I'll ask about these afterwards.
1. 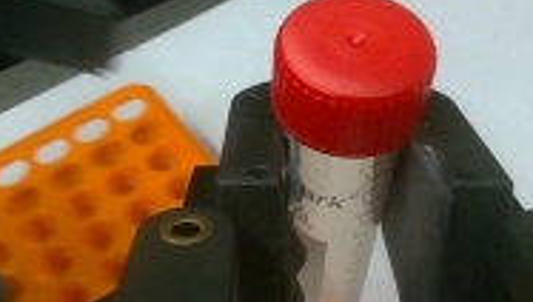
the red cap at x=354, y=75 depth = 6.7cm
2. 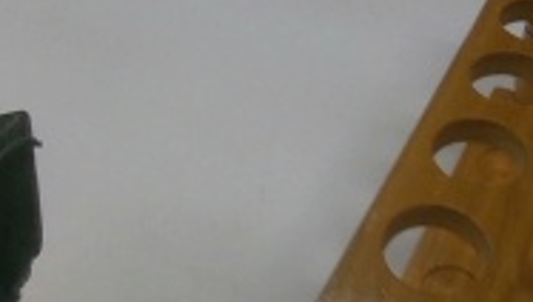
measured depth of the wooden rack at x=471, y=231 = 13.9cm
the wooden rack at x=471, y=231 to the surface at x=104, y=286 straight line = 14.9cm
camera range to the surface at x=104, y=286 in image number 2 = 23.8cm
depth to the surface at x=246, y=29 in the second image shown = 34.0cm
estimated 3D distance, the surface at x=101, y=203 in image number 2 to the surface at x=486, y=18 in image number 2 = 17.0cm
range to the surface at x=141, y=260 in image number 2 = 24.4cm
